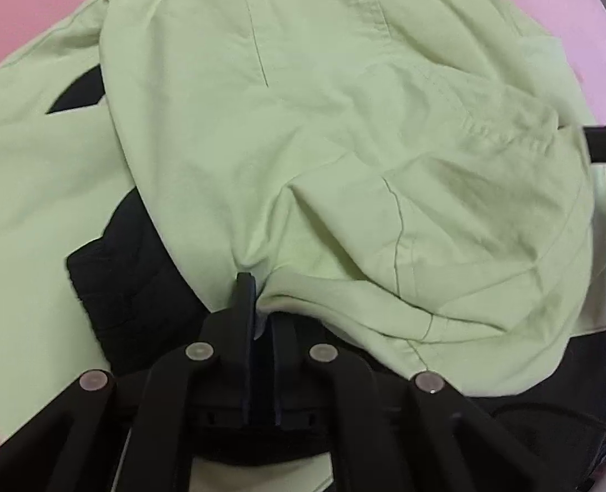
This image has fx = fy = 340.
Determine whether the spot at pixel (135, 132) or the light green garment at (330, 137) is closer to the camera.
spot at pixel (135, 132)
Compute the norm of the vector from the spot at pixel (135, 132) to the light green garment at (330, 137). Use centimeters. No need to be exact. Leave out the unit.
11
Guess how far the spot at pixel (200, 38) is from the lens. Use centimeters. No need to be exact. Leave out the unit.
17
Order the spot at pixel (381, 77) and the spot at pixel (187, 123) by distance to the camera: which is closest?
spot at pixel (187, 123)
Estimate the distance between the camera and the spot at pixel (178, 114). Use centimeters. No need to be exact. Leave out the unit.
16
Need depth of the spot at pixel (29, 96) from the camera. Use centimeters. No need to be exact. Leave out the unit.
15
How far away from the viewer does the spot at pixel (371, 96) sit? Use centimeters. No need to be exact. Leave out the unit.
20
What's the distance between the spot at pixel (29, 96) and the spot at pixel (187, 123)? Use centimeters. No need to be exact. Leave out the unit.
12
